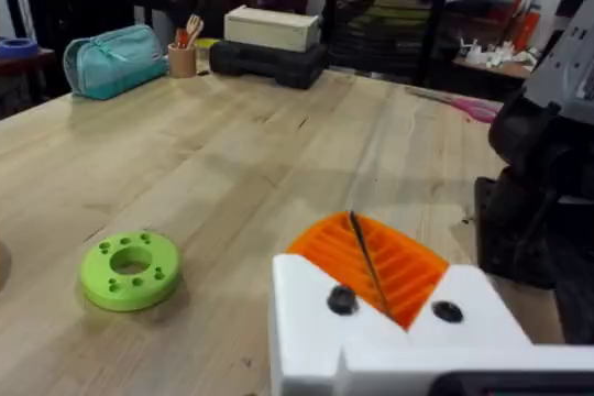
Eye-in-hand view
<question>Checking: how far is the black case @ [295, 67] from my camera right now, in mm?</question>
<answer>826 mm</answer>
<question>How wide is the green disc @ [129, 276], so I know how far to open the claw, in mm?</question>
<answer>84 mm</answer>
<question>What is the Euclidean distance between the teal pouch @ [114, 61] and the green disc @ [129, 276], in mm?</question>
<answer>505 mm</answer>
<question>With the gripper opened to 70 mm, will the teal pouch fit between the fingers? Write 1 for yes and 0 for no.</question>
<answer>0</answer>
